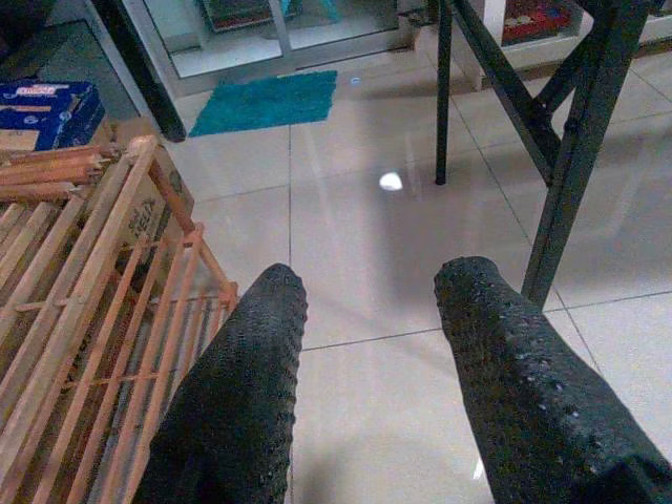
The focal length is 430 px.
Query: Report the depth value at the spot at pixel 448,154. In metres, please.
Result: I'd say 1.119 m.
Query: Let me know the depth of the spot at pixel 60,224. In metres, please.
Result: The spot at pixel 60,224 sits about 0.531 m away.
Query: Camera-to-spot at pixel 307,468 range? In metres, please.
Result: 0.703 m or so.
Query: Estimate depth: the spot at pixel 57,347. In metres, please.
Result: The camera is 0.406 m from the spot at pixel 57,347.
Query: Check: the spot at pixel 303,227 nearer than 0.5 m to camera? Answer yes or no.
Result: no
